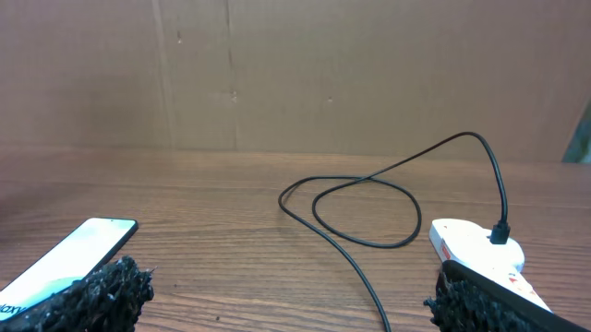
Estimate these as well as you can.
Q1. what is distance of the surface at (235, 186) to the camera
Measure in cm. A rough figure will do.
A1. About 51 centimeters from the camera.

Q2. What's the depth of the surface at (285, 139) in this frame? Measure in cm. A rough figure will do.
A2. It's about 63 centimeters away.

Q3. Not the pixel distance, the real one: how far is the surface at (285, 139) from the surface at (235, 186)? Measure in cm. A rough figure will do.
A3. Just about 17 centimeters.

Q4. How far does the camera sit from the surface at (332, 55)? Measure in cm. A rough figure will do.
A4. Around 55 centimeters.

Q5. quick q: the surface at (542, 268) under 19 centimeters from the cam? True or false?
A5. False.

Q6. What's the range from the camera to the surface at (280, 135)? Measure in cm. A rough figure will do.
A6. Roughly 62 centimeters.

